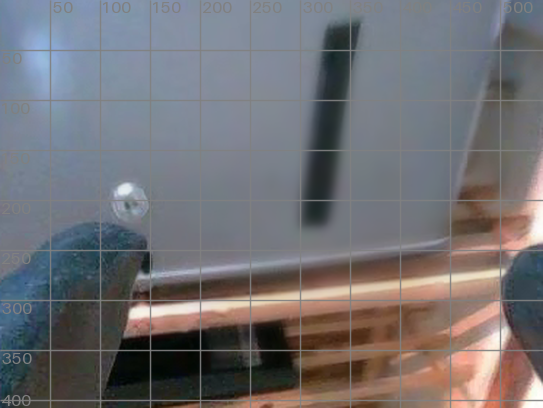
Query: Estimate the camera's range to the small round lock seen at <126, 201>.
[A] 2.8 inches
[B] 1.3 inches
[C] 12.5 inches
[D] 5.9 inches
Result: C
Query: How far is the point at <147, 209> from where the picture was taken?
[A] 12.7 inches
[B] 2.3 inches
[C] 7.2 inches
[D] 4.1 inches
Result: A
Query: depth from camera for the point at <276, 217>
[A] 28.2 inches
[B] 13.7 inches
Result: B
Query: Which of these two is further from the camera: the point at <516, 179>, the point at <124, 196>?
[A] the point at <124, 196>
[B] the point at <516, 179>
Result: B
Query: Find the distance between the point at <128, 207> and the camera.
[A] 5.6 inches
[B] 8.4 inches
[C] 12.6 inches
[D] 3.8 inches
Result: C
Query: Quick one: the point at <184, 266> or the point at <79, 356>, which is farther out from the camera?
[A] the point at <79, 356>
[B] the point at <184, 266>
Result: B
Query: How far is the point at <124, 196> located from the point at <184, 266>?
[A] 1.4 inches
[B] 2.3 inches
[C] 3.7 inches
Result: B
